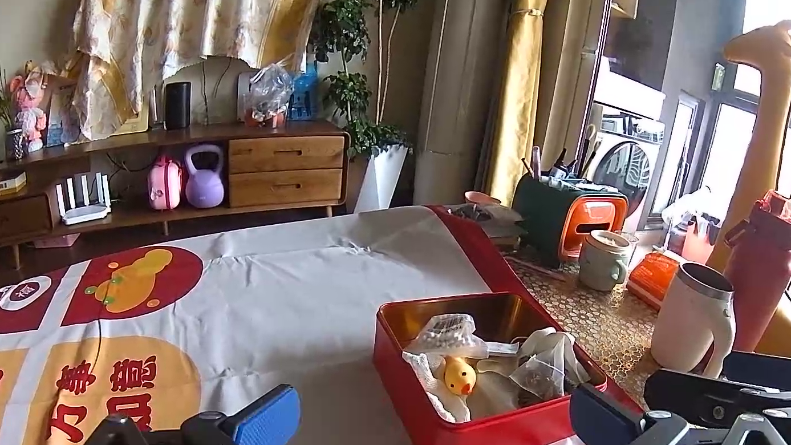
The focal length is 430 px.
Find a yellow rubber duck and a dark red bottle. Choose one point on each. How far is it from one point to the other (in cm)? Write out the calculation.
Yellow rubber duck: at (460, 375), depth ≈ 35.0 cm
Dark red bottle: at (767, 254), depth ≈ 43.0 cm
Offset in the image plane ≈ 42.8 cm
Depth offset = 43.0 - 35.0 = 8.0 cm
Total distance = sqrt(offset in the image plane^2 + depth offset^2) = sqrt(42.8^2 + 8.0^2) = 43.5 cm
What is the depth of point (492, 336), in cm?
51.1
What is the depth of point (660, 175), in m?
2.383
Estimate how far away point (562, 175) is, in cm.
73.9
